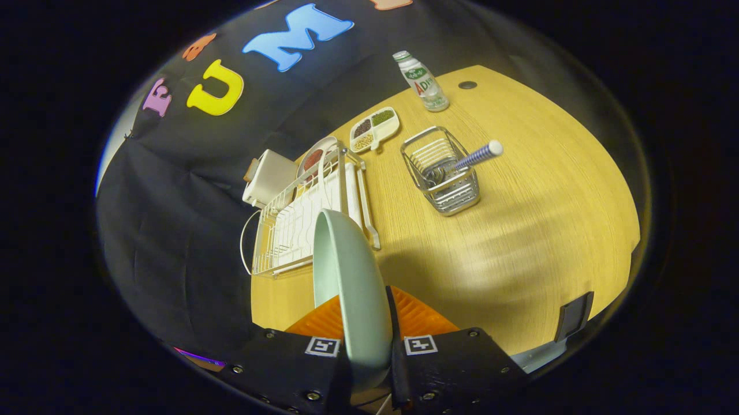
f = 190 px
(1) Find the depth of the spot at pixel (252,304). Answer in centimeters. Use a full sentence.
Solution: Seen from the camera, the spot at pixel (252,304) lies at a depth of 57.8 cm.
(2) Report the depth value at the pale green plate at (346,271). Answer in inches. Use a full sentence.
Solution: The distance between the lens and the pale green plate at (346,271) is 3.7 in.
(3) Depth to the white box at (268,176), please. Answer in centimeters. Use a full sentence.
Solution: The white box at (268,176) lies at roughly 54.1 cm from the camera.
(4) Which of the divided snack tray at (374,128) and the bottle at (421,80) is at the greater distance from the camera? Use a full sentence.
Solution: Depth comparison of the divided snack tray at (374,128) and the bottle at (421,80): the farther is the divided snack tray.
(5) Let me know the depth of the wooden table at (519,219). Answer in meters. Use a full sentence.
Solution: The estimated depth of the wooden table at (519,219) from the camera is 0.204 m.
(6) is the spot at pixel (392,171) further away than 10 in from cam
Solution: Yes.
